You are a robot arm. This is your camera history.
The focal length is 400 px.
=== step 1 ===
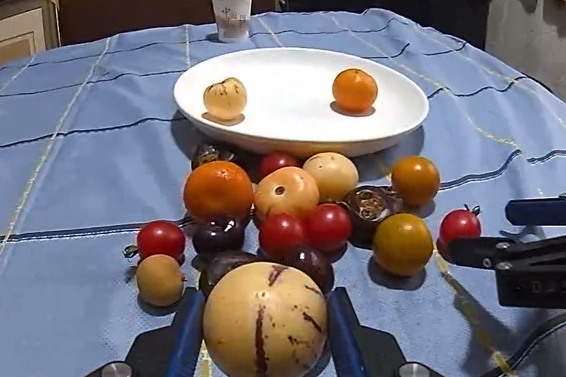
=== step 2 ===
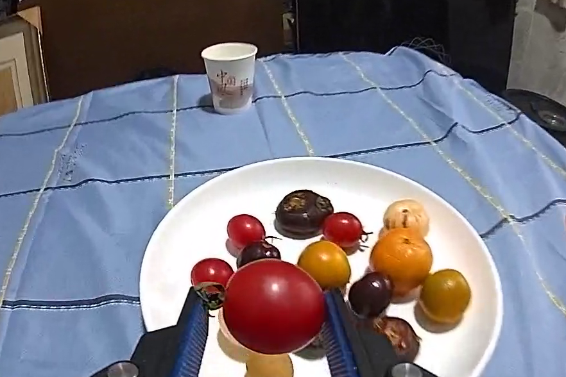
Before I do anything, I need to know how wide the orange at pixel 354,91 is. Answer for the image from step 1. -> Maybe 1.8 inches.
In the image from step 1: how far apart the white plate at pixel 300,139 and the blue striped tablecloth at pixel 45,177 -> 9.2 inches
